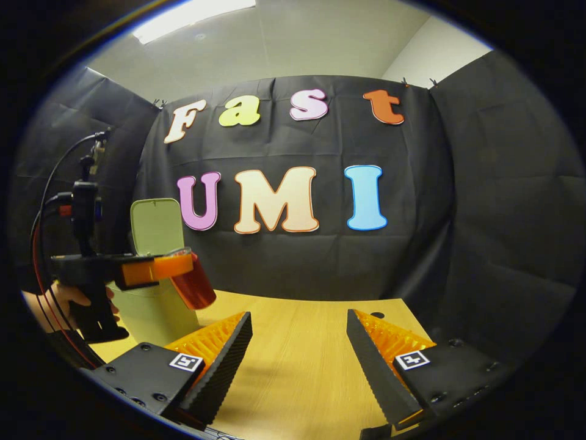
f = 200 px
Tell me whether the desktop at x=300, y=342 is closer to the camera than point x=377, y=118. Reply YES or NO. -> YES
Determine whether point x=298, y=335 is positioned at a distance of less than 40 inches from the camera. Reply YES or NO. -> YES
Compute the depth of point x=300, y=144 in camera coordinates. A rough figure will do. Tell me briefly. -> Looking through the camera, point x=300, y=144 is about 82 centimetres away.
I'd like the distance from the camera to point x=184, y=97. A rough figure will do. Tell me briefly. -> Seen from the camera, point x=184, y=97 lies at a depth of 99 centimetres.
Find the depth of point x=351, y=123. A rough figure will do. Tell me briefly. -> Point x=351, y=123 is at a depth of 79 centimetres.
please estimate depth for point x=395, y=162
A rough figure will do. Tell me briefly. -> The distance between the lens and point x=395, y=162 is 74 centimetres.
